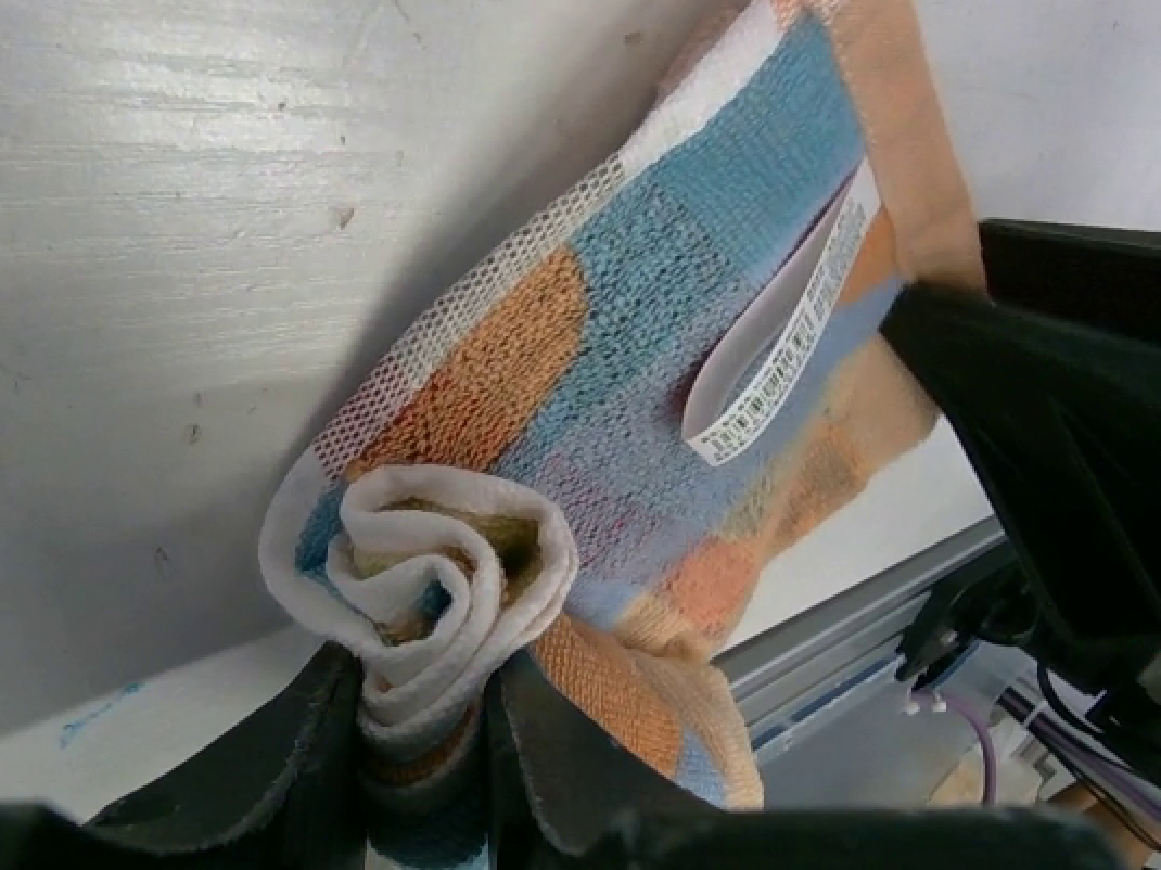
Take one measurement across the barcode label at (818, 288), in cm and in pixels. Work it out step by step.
True size ~ 5.4 cm
Edges: (710, 460), (878, 194)
Apparent size = sqrt((878 - 710)**2 + (460 - 194)**2) = 315 px
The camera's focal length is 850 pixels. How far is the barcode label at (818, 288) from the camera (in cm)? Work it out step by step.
Depth = focal length * true size / apparent size = 850 * 5.4 / 315 = 14.6 cm
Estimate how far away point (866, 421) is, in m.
0.188
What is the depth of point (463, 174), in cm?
11.7
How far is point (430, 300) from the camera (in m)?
0.127
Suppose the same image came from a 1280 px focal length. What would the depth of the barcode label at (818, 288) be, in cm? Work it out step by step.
Depth = focal length * true size / apparent size = 1280 * 5.4 / 315 = 21.9 cm
